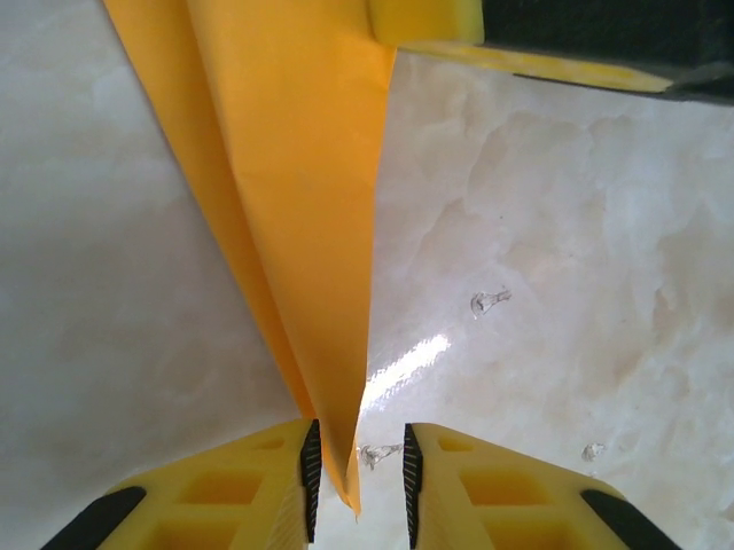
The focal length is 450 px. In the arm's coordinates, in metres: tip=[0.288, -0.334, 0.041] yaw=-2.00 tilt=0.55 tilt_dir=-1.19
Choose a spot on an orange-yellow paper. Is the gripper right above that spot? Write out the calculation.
Orange-yellow paper: at (266, 91)
Spot straight below the gripper: (330, 410)
Error right in the image ≈ -0.016 m
Error up in the image ≈ 0.075 m
Image right, in the arm's axes = (cos(yaw), sin(yaw)) = (cos(-2.00), sin(-2.00)) = (-0.416, -0.909)
Image up, in the arm's axes = (-sin(yaw), cos(yaw)) = (0.909, -0.416)
Move = error right * image right + error up * image up = -0.016 * (-0.416, -0.909) + 0.075 * (0.909, -0.416) = (0.075, -0.017) m
Goal = tip + move = (0.288, -0.334) + (0.075, -0.017) = (0.363, -0.351) m
Length of the move = sqrt(0.075^2 + (-0.017)^2) = 0.077 m
Lined up (within 0.02 m)? 0.077 >= 0.02, so no
